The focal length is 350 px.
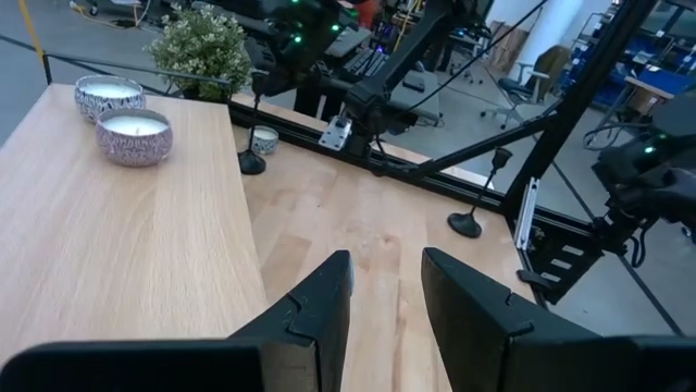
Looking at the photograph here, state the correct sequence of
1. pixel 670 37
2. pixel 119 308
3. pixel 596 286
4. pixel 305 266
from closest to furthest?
1. pixel 119 308
2. pixel 305 266
3. pixel 596 286
4. pixel 670 37

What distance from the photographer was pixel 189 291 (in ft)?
0.77

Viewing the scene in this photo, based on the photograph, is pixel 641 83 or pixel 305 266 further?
pixel 641 83

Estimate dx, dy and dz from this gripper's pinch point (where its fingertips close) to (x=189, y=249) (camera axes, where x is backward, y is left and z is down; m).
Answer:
(-0.154, 0.131, 0.019)

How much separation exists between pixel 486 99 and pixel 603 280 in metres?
3.02

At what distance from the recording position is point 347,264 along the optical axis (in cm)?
9.5

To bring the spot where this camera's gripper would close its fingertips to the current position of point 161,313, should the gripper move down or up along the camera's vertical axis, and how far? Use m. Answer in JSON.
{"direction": "down", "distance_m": 0.051}

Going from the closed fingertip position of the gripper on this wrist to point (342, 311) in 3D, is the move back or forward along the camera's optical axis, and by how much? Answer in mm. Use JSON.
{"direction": "back", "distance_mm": 26}

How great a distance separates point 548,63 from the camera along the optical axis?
177.68 inches

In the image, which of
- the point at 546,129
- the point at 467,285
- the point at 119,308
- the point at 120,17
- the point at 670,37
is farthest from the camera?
the point at 670,37

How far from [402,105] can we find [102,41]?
3353 mm

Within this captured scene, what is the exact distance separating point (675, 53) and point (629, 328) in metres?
4.22

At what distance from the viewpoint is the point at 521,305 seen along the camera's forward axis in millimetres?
68

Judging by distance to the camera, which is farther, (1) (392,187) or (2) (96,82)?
(1) (392,187)

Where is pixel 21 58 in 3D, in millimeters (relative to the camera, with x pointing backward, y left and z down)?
(-2479, 2338, -1003)

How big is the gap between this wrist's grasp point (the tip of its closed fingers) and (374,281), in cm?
40.4

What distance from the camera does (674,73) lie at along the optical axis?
14.194 feet

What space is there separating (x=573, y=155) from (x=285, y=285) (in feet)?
16.15

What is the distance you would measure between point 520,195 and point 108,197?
0.73 m

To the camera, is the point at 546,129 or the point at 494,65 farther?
the point at 494,65

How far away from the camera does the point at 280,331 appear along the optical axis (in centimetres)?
6.0

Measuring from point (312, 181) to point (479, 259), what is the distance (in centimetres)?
33.3

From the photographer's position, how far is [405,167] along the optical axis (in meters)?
0.77

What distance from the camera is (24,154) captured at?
297mm

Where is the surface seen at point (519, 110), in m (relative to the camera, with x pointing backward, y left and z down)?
(-4.390, -2.113, -1.117)

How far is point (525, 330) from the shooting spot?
0.06 m

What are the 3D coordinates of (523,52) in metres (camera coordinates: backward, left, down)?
(-4.800, -2.376, -2.017)
